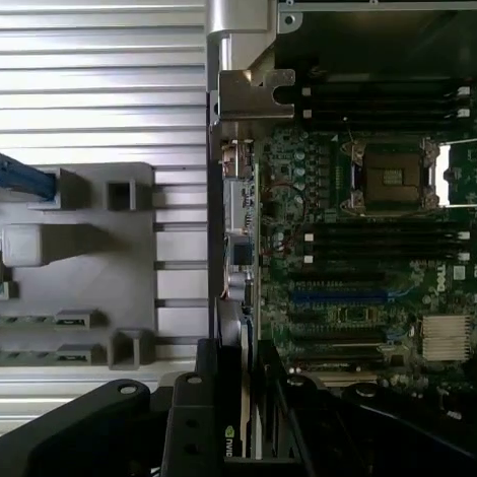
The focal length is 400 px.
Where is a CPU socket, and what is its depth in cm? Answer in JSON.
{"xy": [392, 179], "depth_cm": 38.7}
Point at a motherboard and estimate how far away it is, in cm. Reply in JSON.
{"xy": [392, 225], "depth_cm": 38.8}
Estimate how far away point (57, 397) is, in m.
0.424
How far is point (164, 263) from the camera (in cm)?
42.0
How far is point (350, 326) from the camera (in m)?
0.396
